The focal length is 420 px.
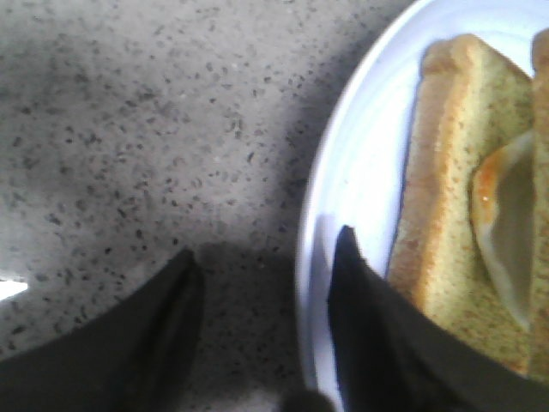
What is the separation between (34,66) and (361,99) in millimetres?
99

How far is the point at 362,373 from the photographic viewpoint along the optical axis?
0.311 ft

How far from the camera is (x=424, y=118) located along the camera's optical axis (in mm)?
151

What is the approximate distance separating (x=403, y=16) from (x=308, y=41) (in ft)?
0.116

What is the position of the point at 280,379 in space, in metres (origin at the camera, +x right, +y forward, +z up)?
(0.002, 0.139, -0.063)

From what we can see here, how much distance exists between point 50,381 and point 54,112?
0.259ft

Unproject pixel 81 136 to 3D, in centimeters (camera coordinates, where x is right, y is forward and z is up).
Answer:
(-5.5, 11.9, 1.4)

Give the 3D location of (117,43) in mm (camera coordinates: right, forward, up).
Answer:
(-46, 125, 42)

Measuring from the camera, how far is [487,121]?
0.148 m

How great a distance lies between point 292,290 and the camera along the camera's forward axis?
143mm

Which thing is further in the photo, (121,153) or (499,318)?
(499,318)

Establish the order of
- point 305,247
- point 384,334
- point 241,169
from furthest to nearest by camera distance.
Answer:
point 241,169 > point 305,247 > point 384,334

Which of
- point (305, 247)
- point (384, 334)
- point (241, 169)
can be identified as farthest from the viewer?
point (241, 169)

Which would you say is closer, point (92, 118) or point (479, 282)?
point (92, 118)

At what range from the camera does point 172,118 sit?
0.426 ft

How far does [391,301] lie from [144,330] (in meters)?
0.051

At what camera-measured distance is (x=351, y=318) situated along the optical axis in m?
0.104

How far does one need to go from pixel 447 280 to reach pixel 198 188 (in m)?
0.086

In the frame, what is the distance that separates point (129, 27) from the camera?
0.127 meters

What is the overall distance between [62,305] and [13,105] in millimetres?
55

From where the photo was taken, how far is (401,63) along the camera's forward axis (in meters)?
0.150

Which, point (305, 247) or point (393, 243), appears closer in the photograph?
point (305, 247)

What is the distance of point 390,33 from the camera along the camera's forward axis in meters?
0.125
